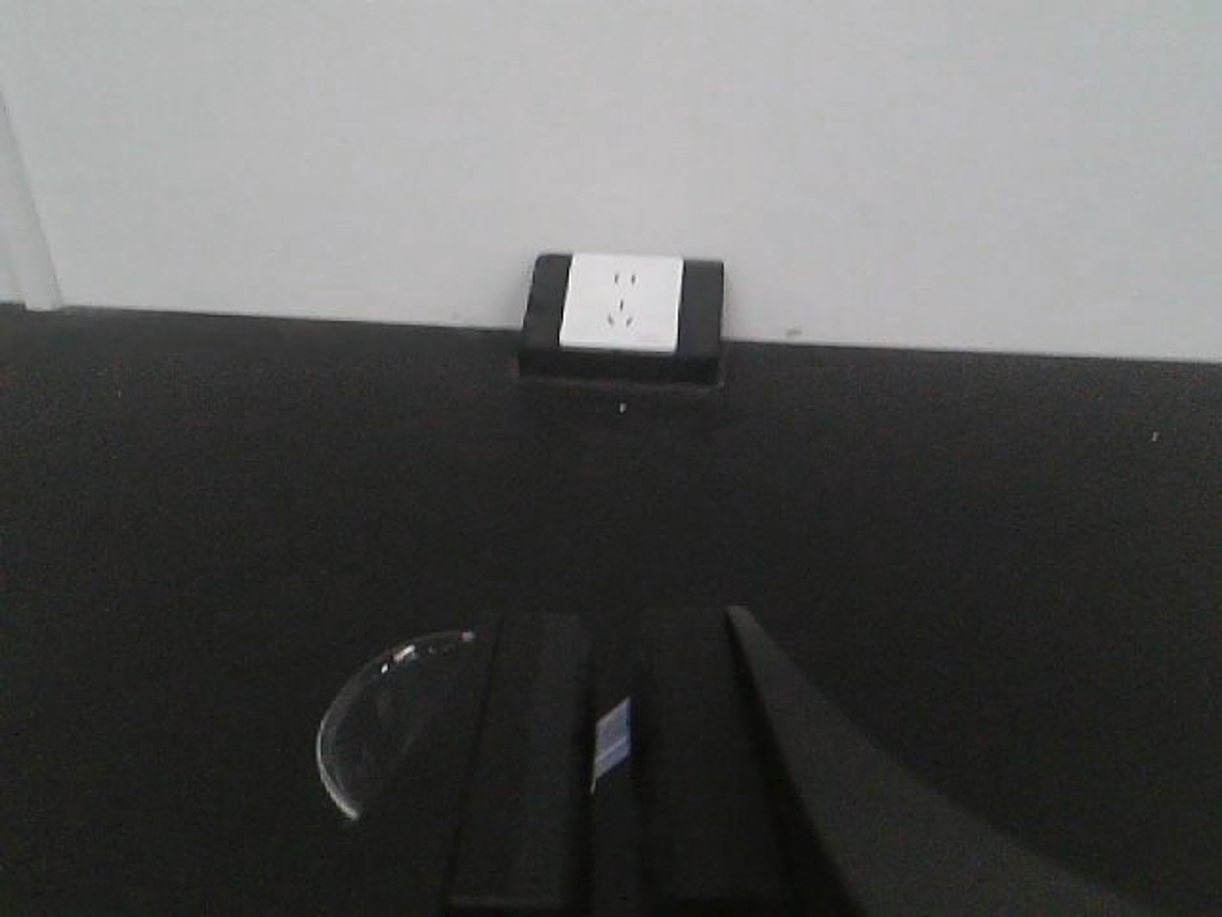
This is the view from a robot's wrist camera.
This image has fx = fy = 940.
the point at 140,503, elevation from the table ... 0.0 cm
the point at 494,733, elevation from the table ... 24.3 cm
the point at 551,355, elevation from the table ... 1.9 cm
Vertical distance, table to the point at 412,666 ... 10.0 cm
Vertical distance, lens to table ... 31.1 cm
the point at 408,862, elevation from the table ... 24.6 cm
